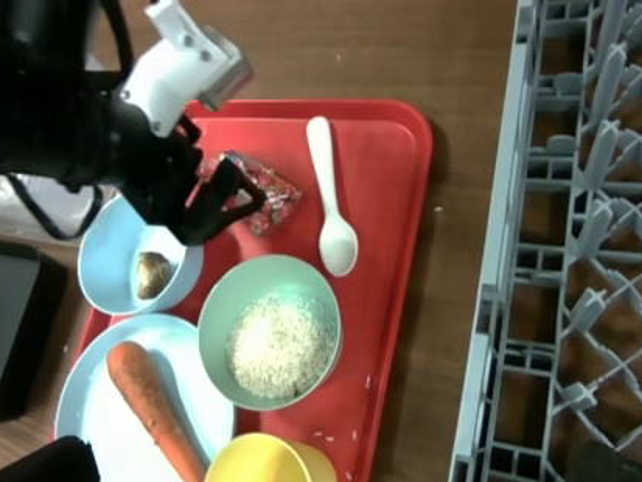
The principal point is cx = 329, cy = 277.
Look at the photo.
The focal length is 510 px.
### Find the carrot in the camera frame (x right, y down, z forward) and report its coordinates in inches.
(-6.7, 2.7, 16.8)

